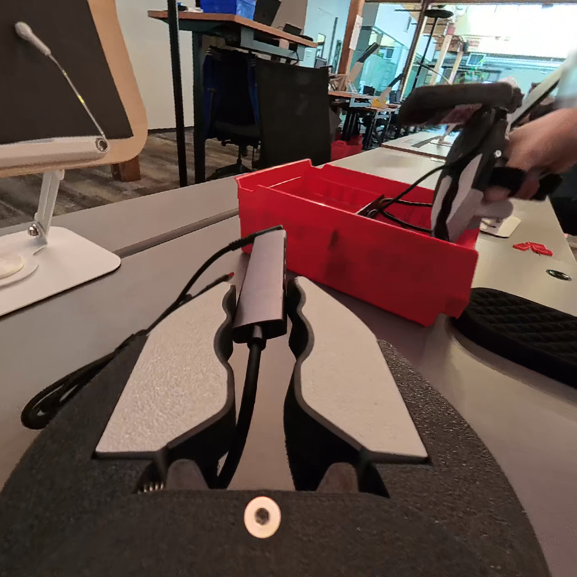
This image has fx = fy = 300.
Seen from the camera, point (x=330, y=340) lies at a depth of 0.09 m.
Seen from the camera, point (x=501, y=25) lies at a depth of 5.52 m.
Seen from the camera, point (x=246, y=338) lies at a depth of 0.12 m.
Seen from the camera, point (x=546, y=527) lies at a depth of 0.20 m.
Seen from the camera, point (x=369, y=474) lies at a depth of 0.06 m.
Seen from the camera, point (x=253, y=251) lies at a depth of 0.17 m.
